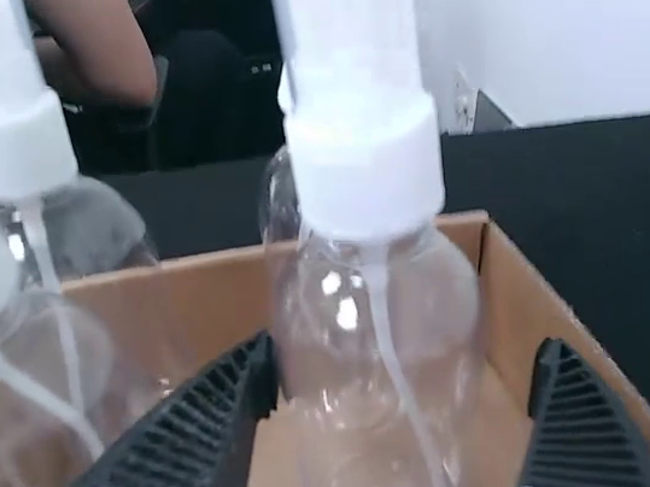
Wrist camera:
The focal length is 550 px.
Q: Which sits in front relative to the camera, the surface at column 403, row 320 or the surface at column 460, row 93?
A: The surface at column 403, row 320
Q: Which sits in front relative to the camera, the surface at column 628, row 427 or the surface at column 238, row 253?
A: The surface at column 628, row 427
Q: Which sits in front relative to the camera, the surface at column 612, row 326 or the surface at column 516, row 105?
A: The surface at column 612, row 326
Q: What's the distance from my viewpoint to the surface at column 119, row 245?
A: About 127 mm
Q: Determine the distance from the surface at column 460, row 93 to the surface at column 403, row 320.
A: About 1534 mm
